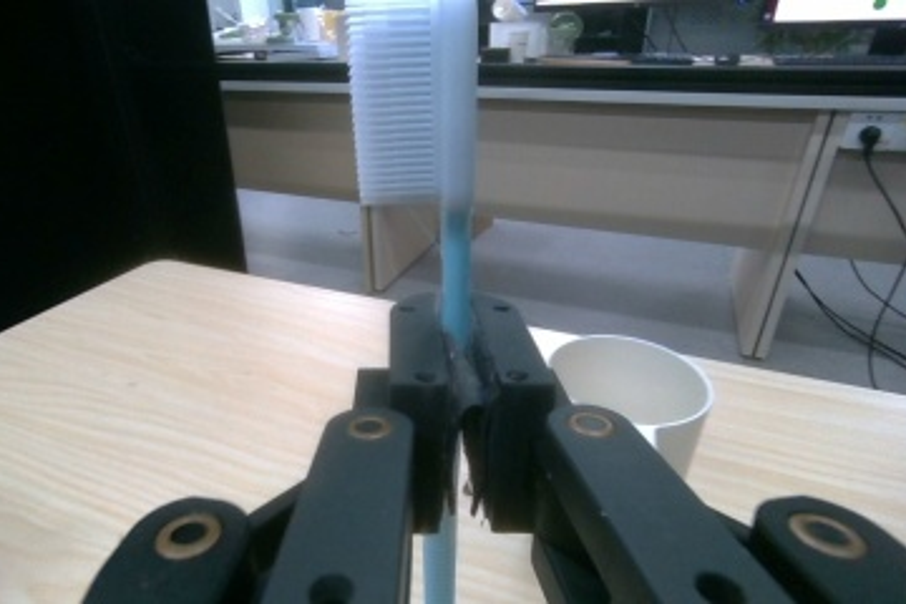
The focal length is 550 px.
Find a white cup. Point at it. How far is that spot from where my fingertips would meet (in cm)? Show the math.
Where the fingertips would meet: at (442, 333), depth ≈ 11.2 cm
White cup: at (627, 376), depth ≈ 29.2 cm
Forward = object depth - fingertip depth = 29.2 - 11.2 = 18.0 cm
Right of the fingertips ≈ 11.3 cm
Down from the fingertips ≈ 3.3 cm
Total distance = √(forward² + right² + down²) = √(18.0² + 11.3² + 3.3²) = 21.5 cm
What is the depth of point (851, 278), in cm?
172.6
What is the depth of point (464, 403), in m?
0.083
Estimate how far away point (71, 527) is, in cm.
31.3
